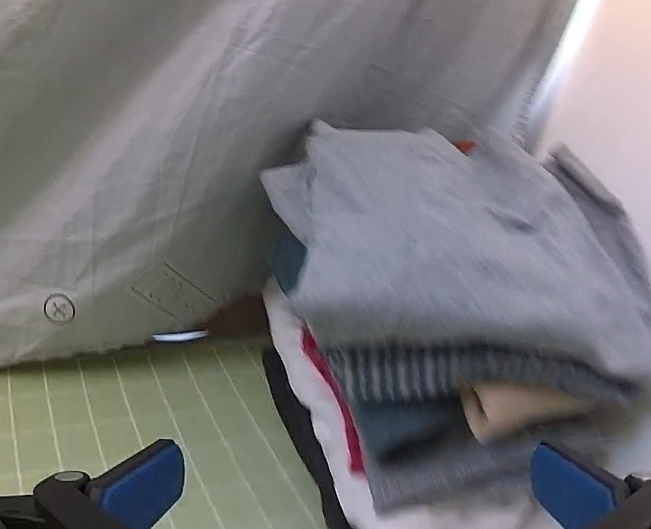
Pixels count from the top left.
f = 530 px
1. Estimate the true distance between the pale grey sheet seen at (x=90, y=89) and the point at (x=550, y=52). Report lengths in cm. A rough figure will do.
41
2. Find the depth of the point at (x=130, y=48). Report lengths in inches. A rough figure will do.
14
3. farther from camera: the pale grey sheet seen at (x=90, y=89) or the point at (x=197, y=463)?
point at (x=197, y=463)
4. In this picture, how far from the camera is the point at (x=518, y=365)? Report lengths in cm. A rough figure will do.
31
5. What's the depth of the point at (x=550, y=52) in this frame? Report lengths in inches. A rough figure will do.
17
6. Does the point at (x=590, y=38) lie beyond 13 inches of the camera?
yes
